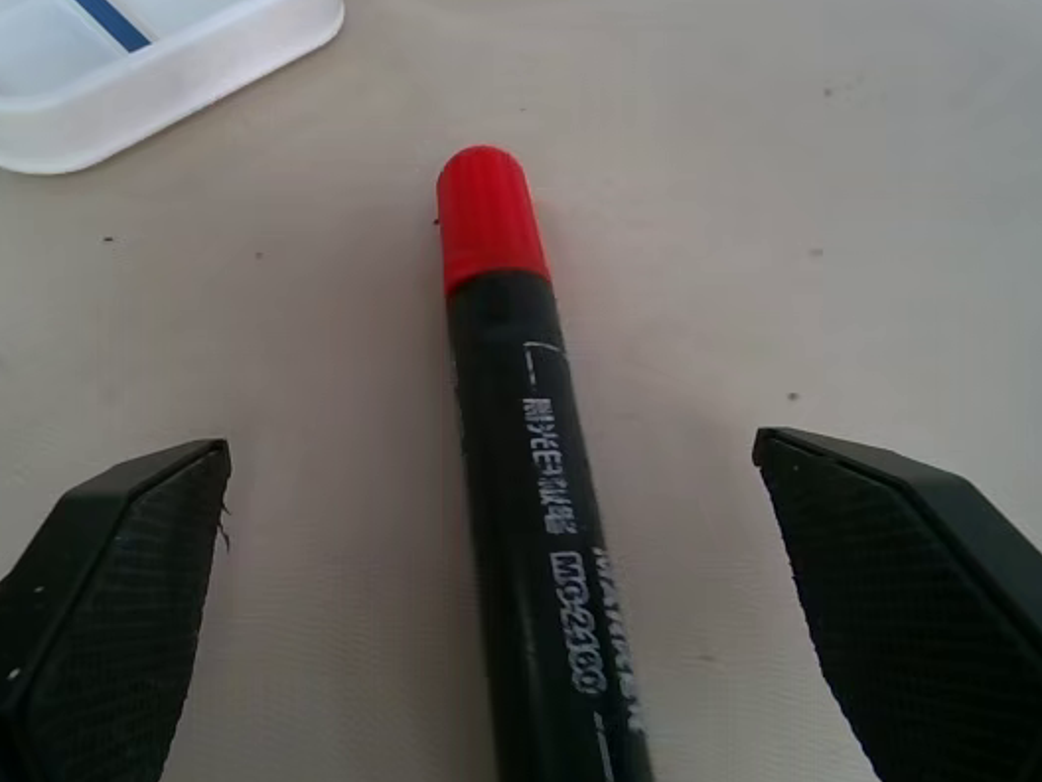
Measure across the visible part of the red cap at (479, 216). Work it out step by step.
Actual size ≈ 1.6 cm
Edge pixels: (441, 221), (533, 210)
Size in pixels = √((533 - 441)² + (221 - 210)²) = 93 px
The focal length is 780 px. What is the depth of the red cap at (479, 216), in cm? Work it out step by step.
Distance from the camera = focal length · actual size / size in pixels = 780 · 1.6 / 93 = 13.4 cm
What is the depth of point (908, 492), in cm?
7.2
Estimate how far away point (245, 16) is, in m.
0.150
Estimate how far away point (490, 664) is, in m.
0.099
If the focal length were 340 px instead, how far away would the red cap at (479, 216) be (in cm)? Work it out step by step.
Distance from the camera = focal length · actual size / size in pixels = 340 · 1.6 / 93 = 5.8 cm
